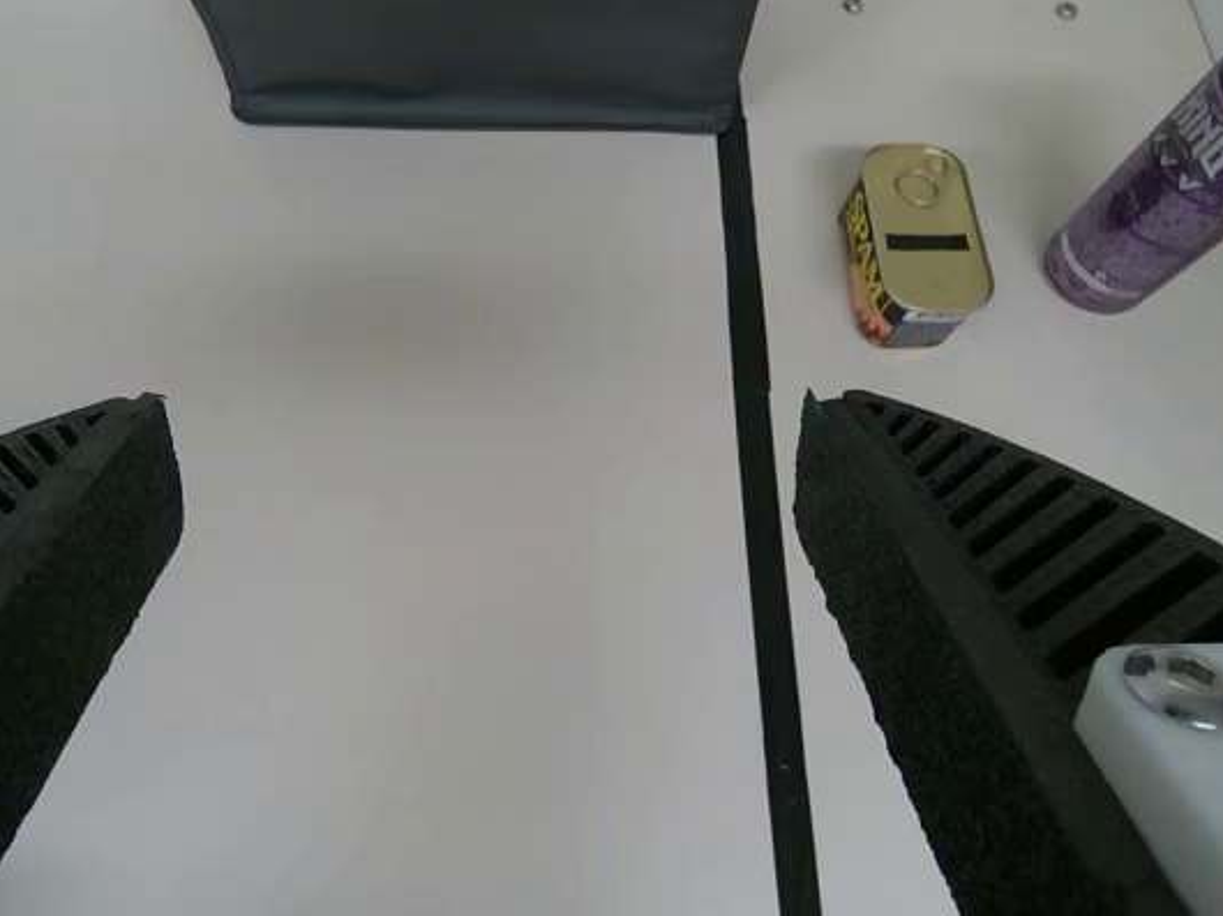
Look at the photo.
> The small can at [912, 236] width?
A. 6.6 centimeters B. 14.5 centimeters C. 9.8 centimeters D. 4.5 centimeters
A
